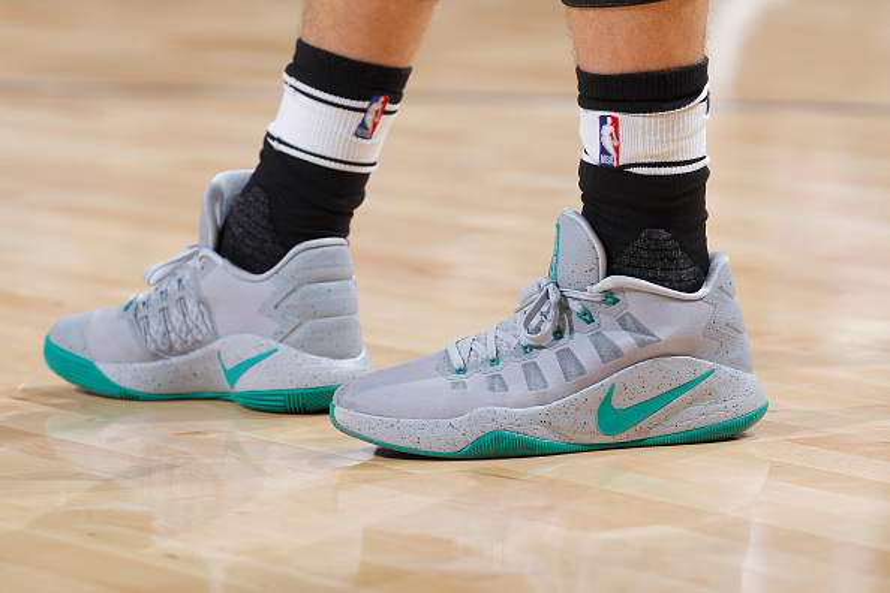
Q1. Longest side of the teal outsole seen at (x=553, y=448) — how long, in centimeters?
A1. Around 30.9 cm.

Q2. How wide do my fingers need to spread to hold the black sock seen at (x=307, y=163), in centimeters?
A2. Around 8.7 cm.

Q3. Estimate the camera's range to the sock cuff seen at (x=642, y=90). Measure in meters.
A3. Around 1.541 m.

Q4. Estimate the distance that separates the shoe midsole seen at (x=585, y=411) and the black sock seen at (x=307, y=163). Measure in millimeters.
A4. Around 303 mm.

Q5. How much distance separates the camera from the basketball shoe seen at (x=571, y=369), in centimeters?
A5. Around 158.7 cm.

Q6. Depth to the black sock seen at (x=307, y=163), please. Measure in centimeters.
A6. Around 169.4 cm.

